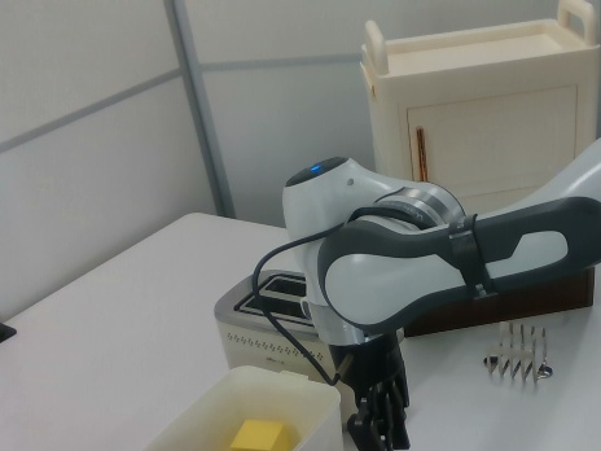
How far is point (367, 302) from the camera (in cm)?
65.7
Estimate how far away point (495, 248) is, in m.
0.617
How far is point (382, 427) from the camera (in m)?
0.865
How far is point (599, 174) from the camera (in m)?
0.604
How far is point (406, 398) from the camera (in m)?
0.932
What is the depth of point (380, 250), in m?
0.646
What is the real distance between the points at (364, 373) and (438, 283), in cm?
21.7
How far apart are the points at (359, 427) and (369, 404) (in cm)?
2.7
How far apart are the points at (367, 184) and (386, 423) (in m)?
0.270
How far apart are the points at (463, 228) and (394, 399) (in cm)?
32.2
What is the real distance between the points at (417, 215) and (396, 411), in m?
0.289
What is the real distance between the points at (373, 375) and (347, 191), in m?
0.200
